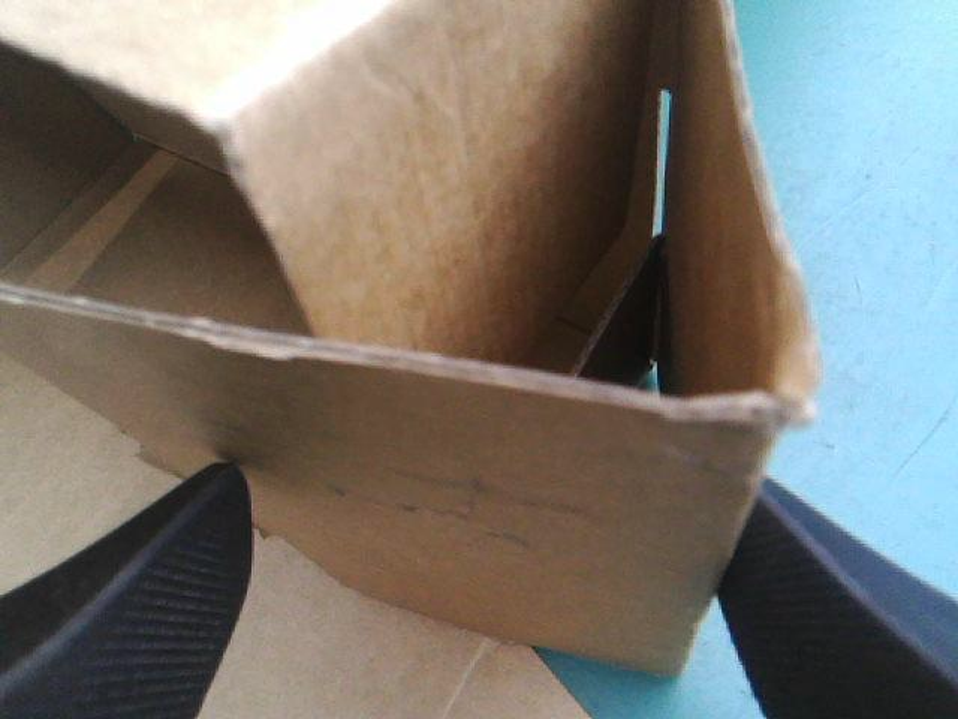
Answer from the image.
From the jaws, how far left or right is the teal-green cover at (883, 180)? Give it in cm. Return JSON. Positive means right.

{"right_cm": 15.7}

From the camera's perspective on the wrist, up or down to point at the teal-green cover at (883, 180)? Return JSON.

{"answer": "up"}

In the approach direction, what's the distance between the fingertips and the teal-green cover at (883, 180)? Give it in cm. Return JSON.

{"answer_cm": 19.0}

